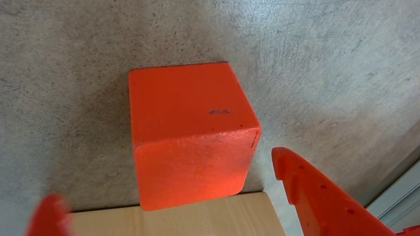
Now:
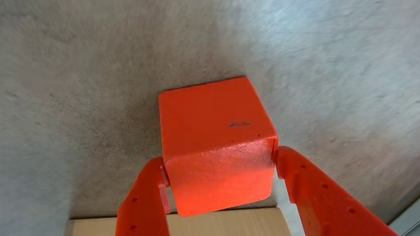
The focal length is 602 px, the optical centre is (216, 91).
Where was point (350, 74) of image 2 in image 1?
[341, 50]
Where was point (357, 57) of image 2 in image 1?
[349, 30]
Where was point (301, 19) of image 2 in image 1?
out of view
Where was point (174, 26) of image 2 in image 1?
out of view
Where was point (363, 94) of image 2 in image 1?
[354, 72]
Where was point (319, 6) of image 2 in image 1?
out of view
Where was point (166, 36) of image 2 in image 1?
[137, 8]
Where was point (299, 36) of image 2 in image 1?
[286, 8]
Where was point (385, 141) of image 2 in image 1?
[374, 122]
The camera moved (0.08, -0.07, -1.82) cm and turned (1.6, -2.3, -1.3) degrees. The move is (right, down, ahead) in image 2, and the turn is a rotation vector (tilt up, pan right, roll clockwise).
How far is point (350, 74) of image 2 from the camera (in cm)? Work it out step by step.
In image 1: (341, 50)
Lens distortion: small
Corrected for the turn = (341, 50) rotated by (-1.6, 2.3, 1.3) degrees = (367, 70)
Parallax in x = 367 - 350 = 17 px
Pixels from centre = 367 - 216 = 151 px
Depth = (focal length · move right - pixels from centre · move ahead) / parallax = (602 · 0.08 - 151 · (-1.82)) / 17 = (48.16 - (-274.82)) / 17 = 322.98 / 17 = 19.0 cm
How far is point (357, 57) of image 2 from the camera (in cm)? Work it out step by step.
In image 1: (349, 30)
Lens distortion: small
Corrected for the turn = (349, 30) rotated by (-1.6, 2.3, 1.3) degrees = (375, 50)
Parallax in x = 375 - 357 = 18 px
Pixels from centre = 375 - 216 = 159 px
Depth = (focal length · move right - pixels from centre · move ahead) / parallax = (602 · 0.08 - 159 · (-1.82)) / 18 = (48.16 - (-289.38)) / 18 = 337.54 / 18 = 18.8 cm
